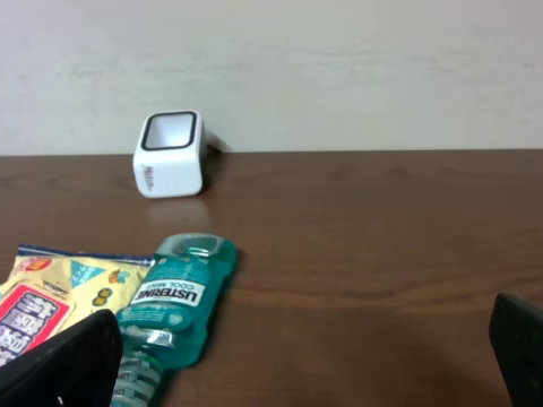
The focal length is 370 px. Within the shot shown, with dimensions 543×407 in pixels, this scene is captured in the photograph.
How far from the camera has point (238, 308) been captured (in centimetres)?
32.9

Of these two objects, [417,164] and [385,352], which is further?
[417,164]

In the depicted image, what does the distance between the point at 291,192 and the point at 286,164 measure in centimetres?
8.8

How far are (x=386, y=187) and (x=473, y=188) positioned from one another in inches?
4.42

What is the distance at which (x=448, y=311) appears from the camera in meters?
0.300

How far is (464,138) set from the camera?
552 millimetres

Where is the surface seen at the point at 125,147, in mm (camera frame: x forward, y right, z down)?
(659, -255, -98)

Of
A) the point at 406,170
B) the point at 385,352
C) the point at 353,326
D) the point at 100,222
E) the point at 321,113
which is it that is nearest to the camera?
the point at 385,352

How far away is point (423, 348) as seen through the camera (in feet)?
0.895

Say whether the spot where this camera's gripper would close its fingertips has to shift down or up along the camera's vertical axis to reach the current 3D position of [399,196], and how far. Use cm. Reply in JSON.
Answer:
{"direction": "up", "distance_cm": 4.4}

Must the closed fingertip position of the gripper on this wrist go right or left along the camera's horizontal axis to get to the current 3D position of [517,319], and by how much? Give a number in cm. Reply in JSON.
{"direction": "right", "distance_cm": 5.0}

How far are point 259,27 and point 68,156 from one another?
410 millimetres

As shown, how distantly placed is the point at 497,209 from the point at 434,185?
3.26 inches

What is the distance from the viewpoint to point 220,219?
45.4cm

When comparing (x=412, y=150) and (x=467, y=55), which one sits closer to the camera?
(x=467, y=55)

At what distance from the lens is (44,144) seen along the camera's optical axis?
2.241 ft

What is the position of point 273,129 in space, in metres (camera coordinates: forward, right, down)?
(0.596, 0.004, -0.120)

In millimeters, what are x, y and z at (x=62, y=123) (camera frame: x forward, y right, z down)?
(655, -359, -138)

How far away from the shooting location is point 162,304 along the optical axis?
0.279 meters

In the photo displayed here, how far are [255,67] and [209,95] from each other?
0.087 meters

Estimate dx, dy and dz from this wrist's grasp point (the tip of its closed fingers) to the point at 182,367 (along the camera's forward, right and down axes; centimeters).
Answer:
(18.7, -7.3, 9.0)

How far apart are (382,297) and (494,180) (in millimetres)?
281

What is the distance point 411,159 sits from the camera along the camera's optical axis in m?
0.550

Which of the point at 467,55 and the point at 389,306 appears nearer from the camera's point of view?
the point at 389,306

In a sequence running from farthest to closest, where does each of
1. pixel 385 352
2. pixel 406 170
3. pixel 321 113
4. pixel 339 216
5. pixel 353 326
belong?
1. pixel 321 113
2. pixel 406 170
3. pixel 339 216
4. pixel 353 326
5. pixel 385 352

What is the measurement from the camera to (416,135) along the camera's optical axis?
22.10 inches

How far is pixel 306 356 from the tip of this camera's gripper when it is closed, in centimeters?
20.2
